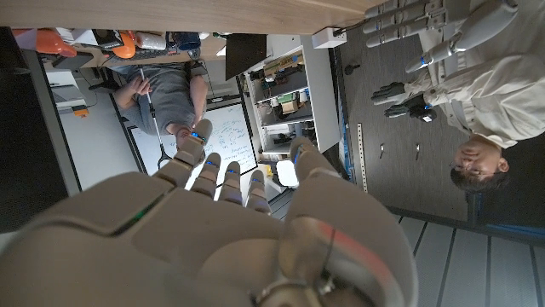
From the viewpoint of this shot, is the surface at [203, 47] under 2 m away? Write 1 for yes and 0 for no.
1

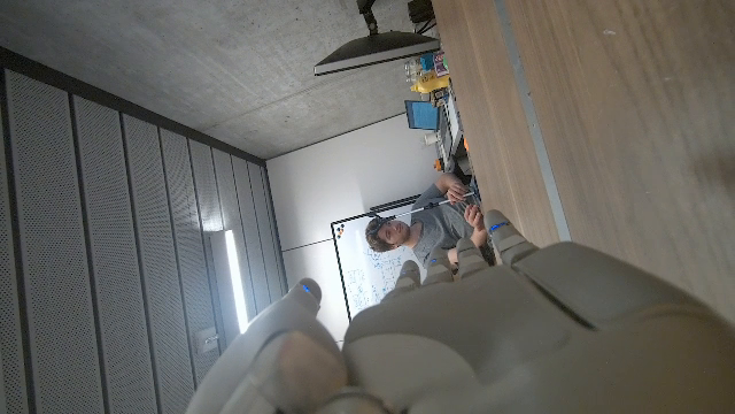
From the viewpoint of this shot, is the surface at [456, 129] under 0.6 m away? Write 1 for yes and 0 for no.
0

